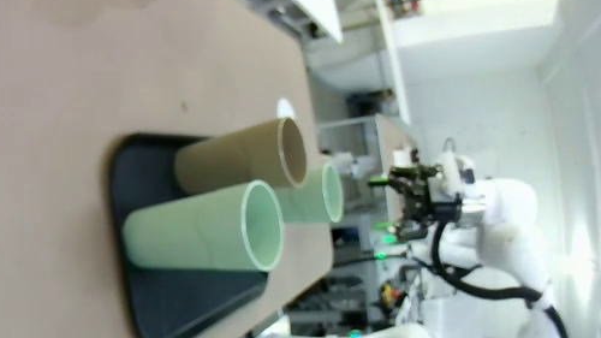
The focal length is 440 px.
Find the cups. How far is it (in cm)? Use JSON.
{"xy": [201, 241], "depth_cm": 41.1}
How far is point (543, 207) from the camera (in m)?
3.84
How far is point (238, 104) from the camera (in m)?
0.75
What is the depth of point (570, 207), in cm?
362.1
